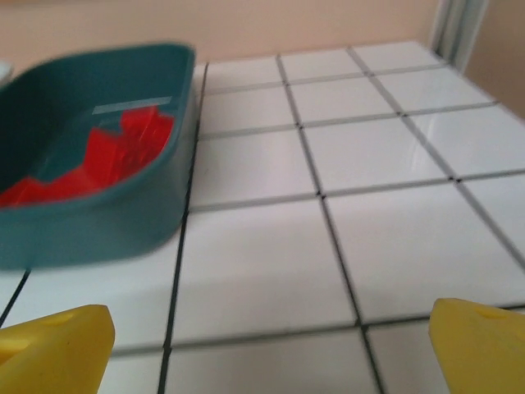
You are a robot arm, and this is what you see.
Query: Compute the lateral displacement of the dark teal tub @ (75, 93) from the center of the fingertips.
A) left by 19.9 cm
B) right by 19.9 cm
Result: A)
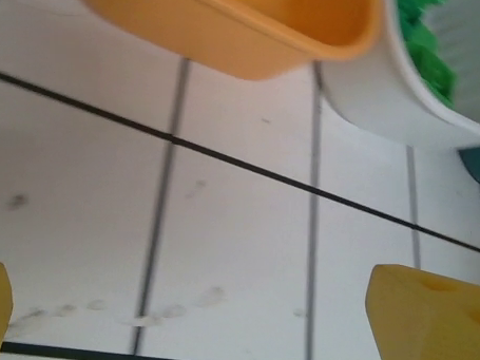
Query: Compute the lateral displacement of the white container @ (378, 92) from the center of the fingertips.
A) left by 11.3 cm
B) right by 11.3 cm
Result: B)
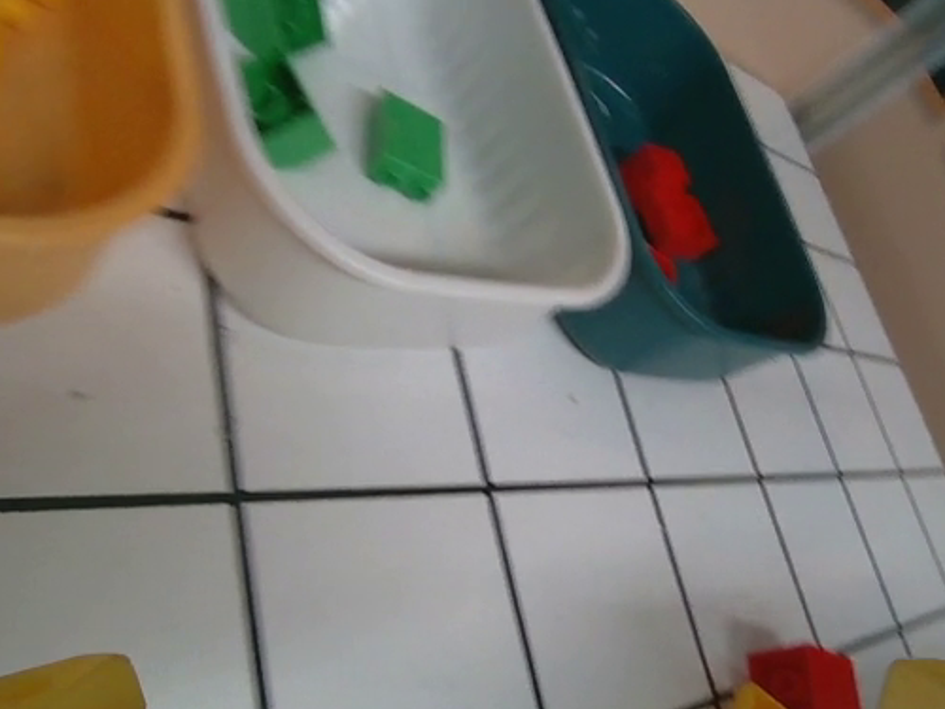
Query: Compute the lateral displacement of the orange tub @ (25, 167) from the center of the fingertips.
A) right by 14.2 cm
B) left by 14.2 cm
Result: B)
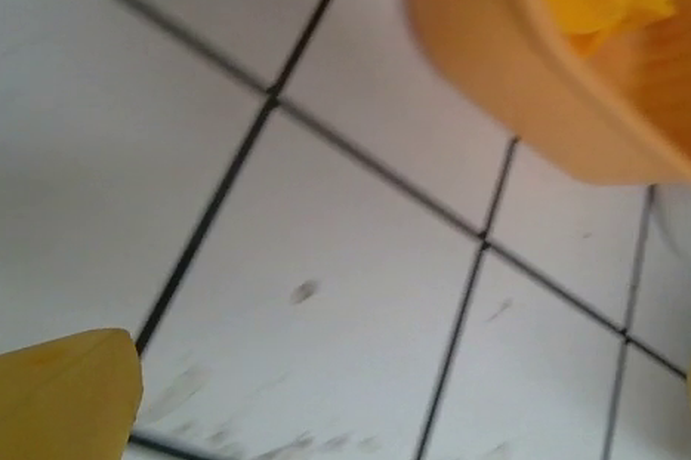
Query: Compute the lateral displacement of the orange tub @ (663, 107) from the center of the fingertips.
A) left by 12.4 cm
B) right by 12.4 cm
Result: B)
